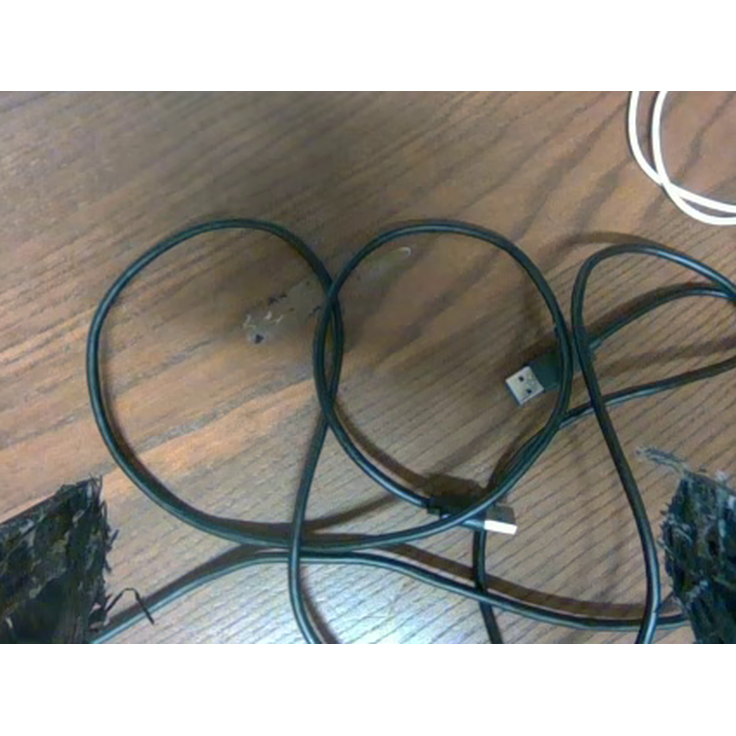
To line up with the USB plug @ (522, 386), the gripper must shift right.
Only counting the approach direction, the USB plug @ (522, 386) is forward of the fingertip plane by 13.8 cm.
